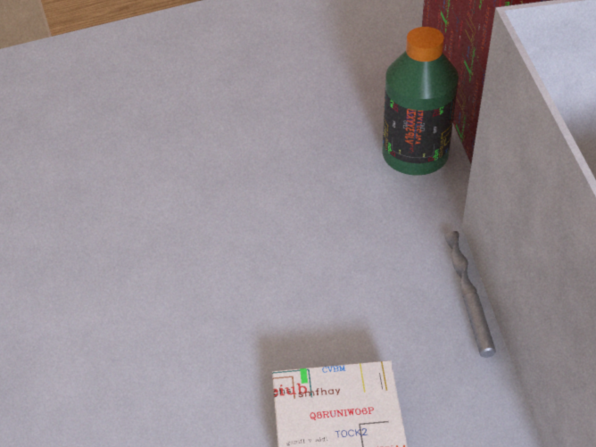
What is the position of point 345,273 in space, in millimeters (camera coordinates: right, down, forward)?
(39, 41, 717)

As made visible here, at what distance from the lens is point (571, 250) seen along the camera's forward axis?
508 millimetres

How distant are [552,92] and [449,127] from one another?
13.4 centimetres

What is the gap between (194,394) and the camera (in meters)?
0.65

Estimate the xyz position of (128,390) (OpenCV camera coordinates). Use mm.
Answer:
(-128, 126, 649)

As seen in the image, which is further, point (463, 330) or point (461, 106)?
point (461, 106)

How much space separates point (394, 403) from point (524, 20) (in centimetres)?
27.5

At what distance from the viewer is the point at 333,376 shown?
2.032 ft

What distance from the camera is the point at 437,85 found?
2.367ft

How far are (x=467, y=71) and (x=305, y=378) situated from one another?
12.46 inches

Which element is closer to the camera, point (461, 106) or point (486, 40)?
point (486, 40)

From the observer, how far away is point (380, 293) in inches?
27.63

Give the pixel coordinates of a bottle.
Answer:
(419, 105)

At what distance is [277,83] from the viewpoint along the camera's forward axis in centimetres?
88.5

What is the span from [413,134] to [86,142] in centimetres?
31.7

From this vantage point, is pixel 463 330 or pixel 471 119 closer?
pixel 463 330

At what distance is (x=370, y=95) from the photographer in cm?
86.7

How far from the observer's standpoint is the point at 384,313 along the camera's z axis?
0.69 metres
